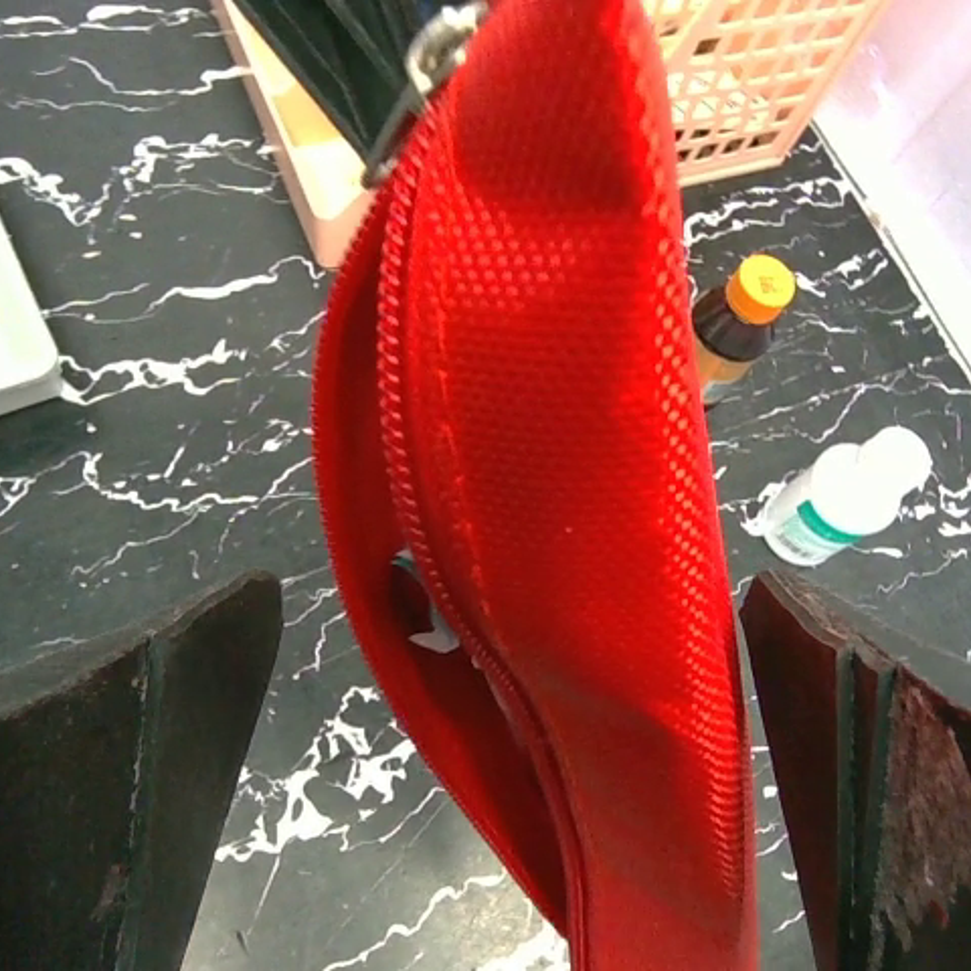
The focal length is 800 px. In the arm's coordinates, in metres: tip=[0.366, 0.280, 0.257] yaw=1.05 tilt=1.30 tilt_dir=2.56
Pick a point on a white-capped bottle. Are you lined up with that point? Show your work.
White-capped bottle: pixel (844, 500)
Where the gripper would land if lowered straight down: (415, 735)
Error right in the picture ≈ 0.188 m
Error up in the picture ≈ 0.100 m
Picture right, in the arm's axes = (cos(yaw), sin(yaw)) = (cos(1.05), sin(1.05)) = (0.498, 0.867)
Picture up, in the arm's axes = (-sin(yaw), cos(yaw)) = (-0.867, 0.498)
Move = error right × picture right + error up × picture up = 0.188 × (0.498, 0.867) + 0.100 × (-0.867, 0.498) = (0.007, 0.213) m
Target = tip + move = (0.366, 0.280) + (0.007, 0.213) = (0.373, 0.493) m
Length of the move = √(0.007² + 0.213²) = 0.213 m
Lined up (within 0.02 m)? 0.213 ≥ 0.02, so no
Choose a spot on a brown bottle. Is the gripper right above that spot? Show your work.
Brown bottle: pixel (737, 314)
Where the gripper would land if lowered straight down: (415, 735)
Error right in the picture ≈ 0.134 m
Error up in the picture ≈ 0.184 m
Picture right, in the arm's axes = (cos(yaw), sin(yaw)) = (cos(1.05), sin(1.05)) = (0.498, 0.867)
Picture up, in the arm's axes = (-sin(yaw), cos(yaw)) = (-0.867, 0.498)
Move = error right × picture right + error up × picture up = 0.134 × (0.498, 0.867) + 0.184 × (-0.867, 0.498) = (-0.093, 0.208) m
Target = tip + move = (0.366, 0.280) + (-0.093, 0.208) = (0.273, 0.488) m
Length of the move = √((-0.093)² + 0.208²) = 0.228 m
Lined up (within 0.02 m)? 0.228 ≥ 0.02, so no
